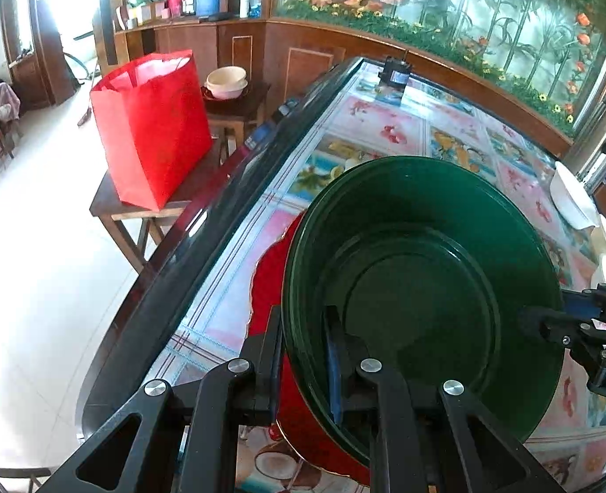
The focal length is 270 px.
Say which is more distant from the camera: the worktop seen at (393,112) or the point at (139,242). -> point at (139,242)
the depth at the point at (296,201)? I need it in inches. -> 9.8
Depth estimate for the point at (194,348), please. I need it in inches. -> 6.3
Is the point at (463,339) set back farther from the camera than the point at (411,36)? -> no
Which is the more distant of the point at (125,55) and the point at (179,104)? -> point at (125,55)
